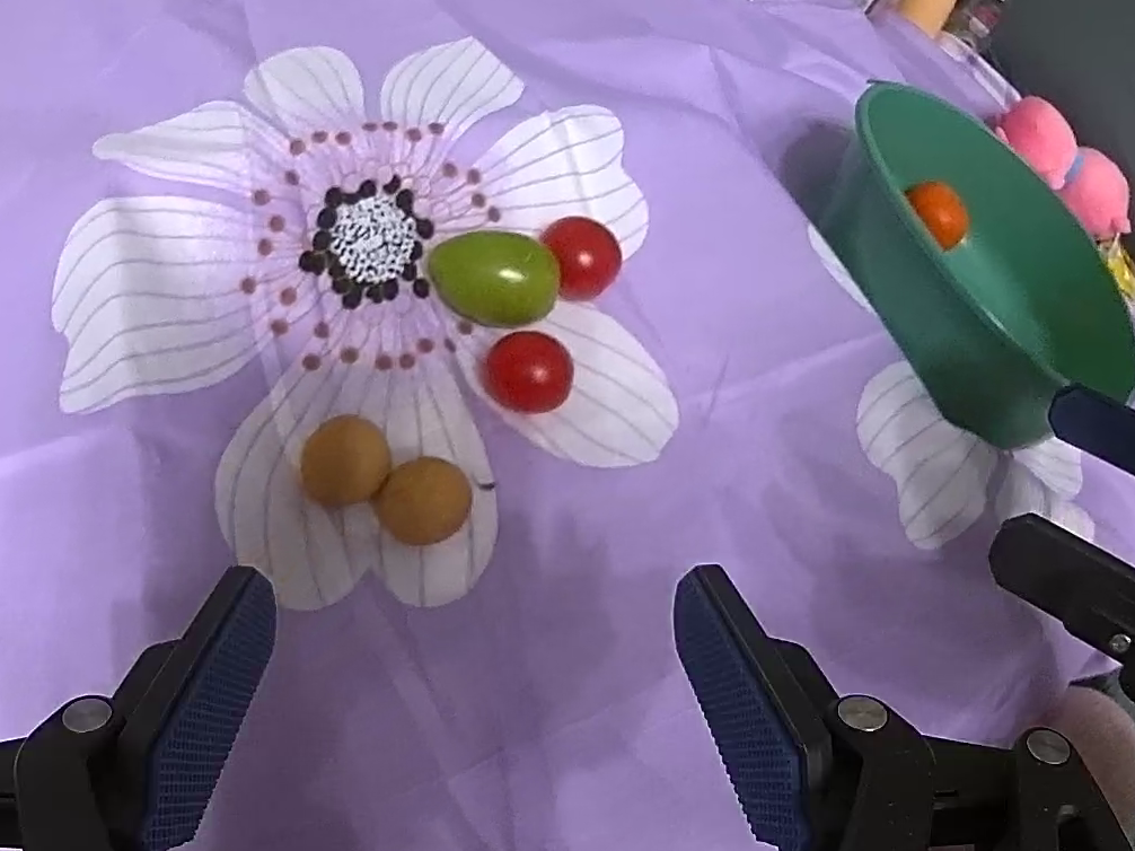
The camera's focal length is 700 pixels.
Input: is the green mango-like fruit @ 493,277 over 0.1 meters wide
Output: No
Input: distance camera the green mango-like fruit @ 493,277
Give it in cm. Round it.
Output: 23
